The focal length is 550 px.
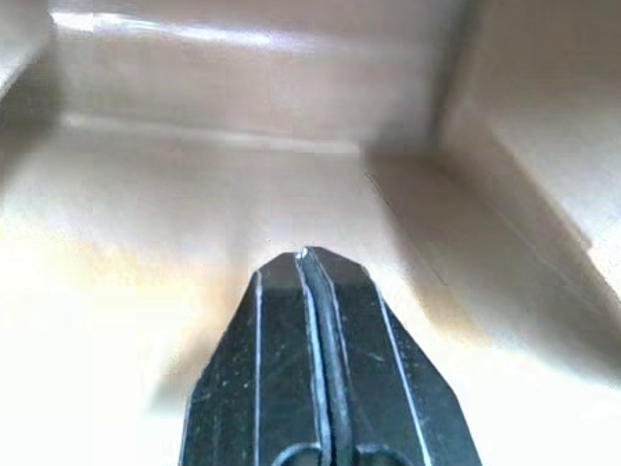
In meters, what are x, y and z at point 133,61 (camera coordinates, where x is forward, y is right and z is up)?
(0.164, -0.055, 0.053)

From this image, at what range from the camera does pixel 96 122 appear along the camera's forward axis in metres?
0.172

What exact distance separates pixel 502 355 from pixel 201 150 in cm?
10.8

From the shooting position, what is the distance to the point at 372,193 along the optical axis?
0.172 metres

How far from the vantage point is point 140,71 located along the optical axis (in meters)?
0.165

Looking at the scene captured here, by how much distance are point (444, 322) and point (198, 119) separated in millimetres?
100

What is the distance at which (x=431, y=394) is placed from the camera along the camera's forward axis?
0.211 ft

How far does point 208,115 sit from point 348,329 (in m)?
0.123

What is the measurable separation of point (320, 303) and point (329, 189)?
10.2 cm

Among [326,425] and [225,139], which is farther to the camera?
[225,139]

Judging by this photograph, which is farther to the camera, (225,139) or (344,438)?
(225,139)

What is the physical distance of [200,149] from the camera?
0.576ft

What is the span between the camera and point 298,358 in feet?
0.218

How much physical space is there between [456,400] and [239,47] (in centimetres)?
13.2

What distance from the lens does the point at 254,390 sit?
63 mm

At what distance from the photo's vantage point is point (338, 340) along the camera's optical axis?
0.225ft

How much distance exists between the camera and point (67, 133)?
0.554 ft

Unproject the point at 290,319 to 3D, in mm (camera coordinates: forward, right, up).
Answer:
(71, -3, -11)

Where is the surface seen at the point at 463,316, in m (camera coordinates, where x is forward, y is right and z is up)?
(0.133, 0.036, -0.020)
